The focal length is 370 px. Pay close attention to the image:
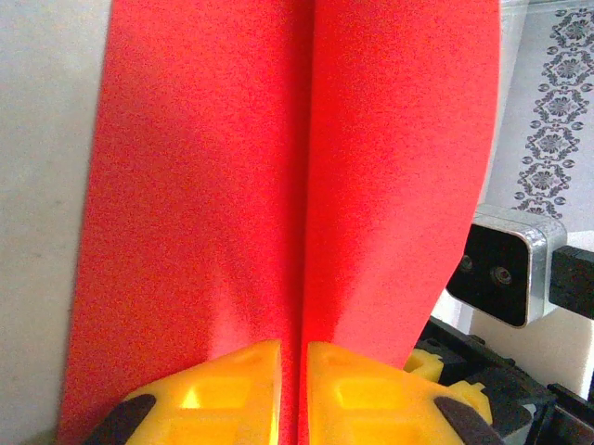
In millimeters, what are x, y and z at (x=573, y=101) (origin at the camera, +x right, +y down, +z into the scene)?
(441, -194, 564)

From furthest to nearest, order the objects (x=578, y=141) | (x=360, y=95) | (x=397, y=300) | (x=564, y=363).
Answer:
(x=578, y=141) > (x=564, y=363) > (x=397, y=300) > (x=360, y=95)

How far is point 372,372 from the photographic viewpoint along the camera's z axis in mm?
72

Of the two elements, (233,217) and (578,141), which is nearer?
(233,217)

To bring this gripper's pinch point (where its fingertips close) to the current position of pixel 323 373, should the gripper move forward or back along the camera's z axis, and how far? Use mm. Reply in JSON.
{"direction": "back", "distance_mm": 22}

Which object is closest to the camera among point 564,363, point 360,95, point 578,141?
point 360,95

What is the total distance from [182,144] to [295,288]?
0.163 ft

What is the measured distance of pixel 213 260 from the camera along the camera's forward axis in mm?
75

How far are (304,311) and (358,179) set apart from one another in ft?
0.129

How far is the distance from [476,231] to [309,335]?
91 millimetres

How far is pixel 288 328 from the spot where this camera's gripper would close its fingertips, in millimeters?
8

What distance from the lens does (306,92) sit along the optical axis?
0.288 ft

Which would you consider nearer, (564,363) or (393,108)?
(393,108)

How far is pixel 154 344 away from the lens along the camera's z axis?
0.225 ft

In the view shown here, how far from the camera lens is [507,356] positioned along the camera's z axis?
16.5 centimetres

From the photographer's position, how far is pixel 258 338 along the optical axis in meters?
0.091

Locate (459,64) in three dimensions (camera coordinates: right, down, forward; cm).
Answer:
(4.2, -4.0, 8.9)

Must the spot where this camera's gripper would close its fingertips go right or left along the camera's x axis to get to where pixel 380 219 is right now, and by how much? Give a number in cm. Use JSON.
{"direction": "right", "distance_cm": 2.3}

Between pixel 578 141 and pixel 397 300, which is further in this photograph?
pixel 578 141

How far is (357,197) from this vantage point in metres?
0.095

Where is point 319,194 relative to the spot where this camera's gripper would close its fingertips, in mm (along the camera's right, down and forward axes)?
(7, -42, 2)

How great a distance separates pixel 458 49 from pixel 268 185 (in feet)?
0.187

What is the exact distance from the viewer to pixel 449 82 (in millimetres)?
90

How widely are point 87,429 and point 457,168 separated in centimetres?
10.2

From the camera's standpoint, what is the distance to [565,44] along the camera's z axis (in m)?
0.574

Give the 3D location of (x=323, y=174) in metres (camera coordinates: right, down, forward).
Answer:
(0.008, -0.013, 0.094)

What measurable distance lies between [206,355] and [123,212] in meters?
0.037
